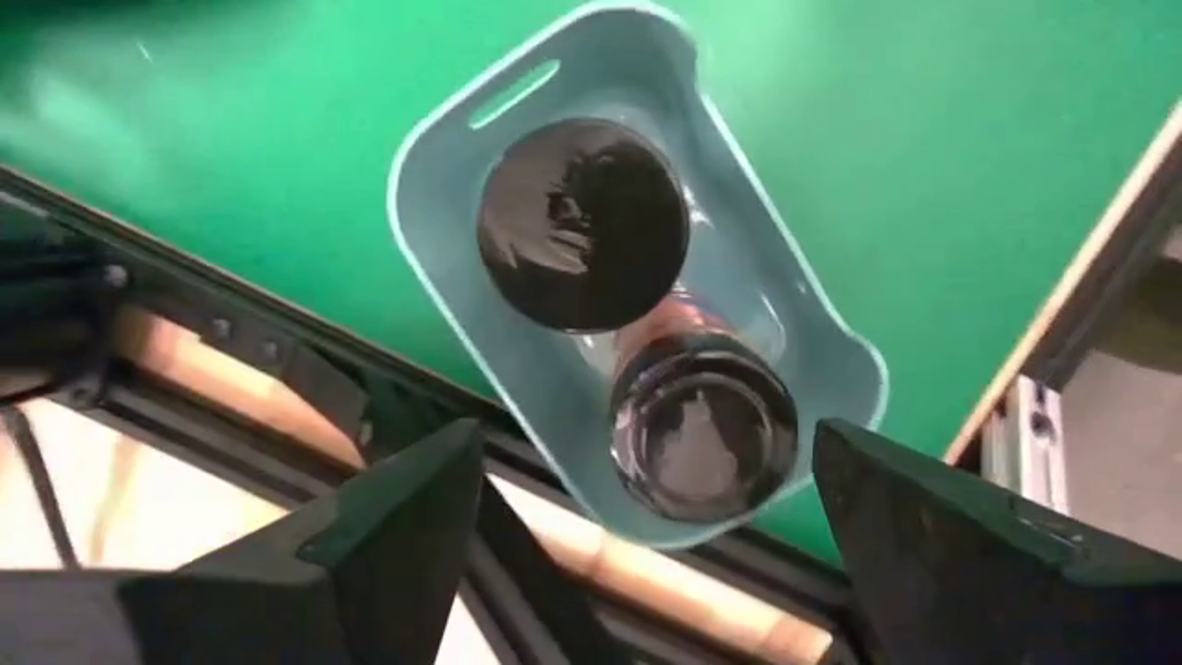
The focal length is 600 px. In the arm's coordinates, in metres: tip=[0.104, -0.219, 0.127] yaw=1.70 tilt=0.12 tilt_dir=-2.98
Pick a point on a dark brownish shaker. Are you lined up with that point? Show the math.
Dark brownish shaker: at (704, 407)
Going straight down, the gripper lands at: (641, 392)
Gap right in the picture ≈ 0.015 m
Gap up in the picture ≈ -0.004 m
Picture right, in the arm's axes = (cos(yaw), sin(yaw)) = (cos(1.70), sin(1.70)) = (-0.129, 0.992)
Picture up, in the arm's axes = (-sin(yaw), cos(yaw)) = (-0.992, -0.129)
Move = gap right × picture right + gap up × picture up = 0.015 × (-0.129, 0.992) + (-0.004) × (-0.992, -0.129) = (0.002, 0.015) m
Target = tip + move = (0.104, -0.219) + (0.002, 0.015) = (0.106, -0.204) m
Length of the move = √(0.002² + 0.015²) = 0.015 m
Lined up (within 0.02 m)? 0.015 < 0.02, so yes
